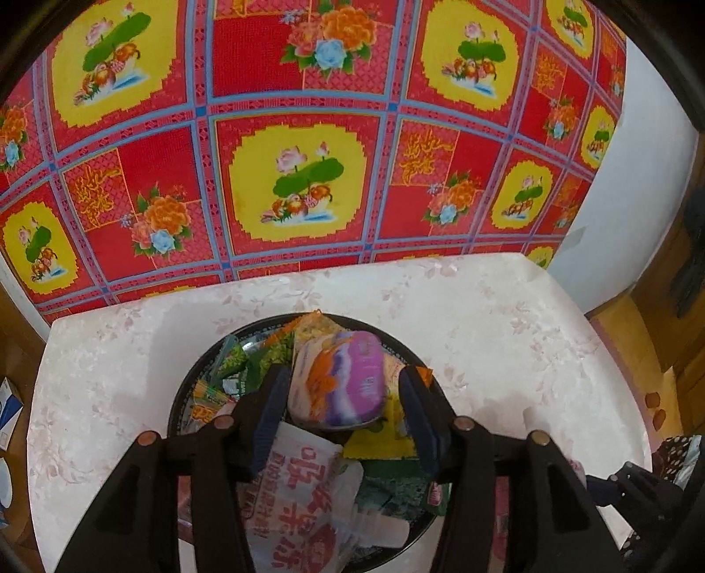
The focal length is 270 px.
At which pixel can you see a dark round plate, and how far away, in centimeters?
(181,397), 14.1 centimeters

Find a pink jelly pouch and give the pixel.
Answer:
(304,498)

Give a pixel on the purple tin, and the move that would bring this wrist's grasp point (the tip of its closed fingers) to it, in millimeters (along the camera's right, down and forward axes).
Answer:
(342, 384), offset (1, 1, -20)

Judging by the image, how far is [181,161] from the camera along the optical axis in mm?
160

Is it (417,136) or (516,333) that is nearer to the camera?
(417,136)

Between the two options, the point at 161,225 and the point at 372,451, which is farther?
the point at 161,225

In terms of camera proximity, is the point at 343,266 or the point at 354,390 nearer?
the point at 354,390

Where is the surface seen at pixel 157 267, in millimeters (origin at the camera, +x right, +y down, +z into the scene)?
(-179, -32, 218)

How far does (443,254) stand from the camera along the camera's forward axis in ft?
1.066

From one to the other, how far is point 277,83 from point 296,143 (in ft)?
0.173

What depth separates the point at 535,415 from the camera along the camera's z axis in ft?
0.528

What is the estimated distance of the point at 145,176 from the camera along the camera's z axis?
0.154 m

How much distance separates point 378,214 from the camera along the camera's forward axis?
25.5cm

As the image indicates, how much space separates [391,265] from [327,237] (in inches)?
2.79

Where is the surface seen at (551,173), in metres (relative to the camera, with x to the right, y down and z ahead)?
(0.291, -0.176, 0.258)

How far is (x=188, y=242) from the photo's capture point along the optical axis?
0.213 m

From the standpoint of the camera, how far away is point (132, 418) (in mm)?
138

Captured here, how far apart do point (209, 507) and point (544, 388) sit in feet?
0.838

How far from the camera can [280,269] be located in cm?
27.0

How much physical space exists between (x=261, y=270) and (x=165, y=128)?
167 millimetres
